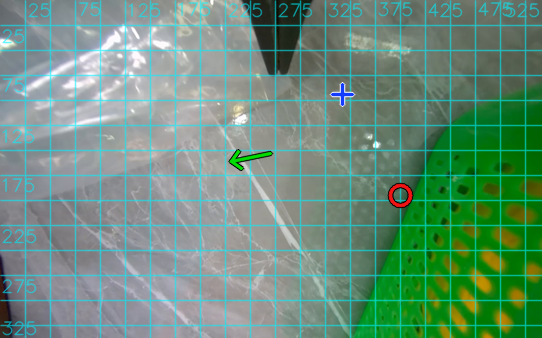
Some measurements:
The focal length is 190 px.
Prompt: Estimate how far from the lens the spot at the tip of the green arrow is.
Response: 12.8 centimeters.

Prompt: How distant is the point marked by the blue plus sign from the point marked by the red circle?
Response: 7.2 centimeters.

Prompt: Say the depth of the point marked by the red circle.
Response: 12.4 centimeters.

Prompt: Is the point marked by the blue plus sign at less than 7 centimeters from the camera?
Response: No.

